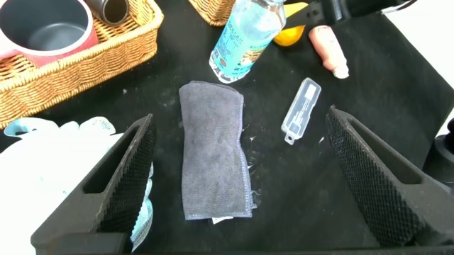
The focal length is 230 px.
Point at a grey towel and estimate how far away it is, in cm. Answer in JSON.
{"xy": [212, 153], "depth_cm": 29.2}
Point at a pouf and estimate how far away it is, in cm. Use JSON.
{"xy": [42, 142], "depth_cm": 18.9}
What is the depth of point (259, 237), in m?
0.295
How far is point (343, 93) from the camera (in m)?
0.456
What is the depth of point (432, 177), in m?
0.492
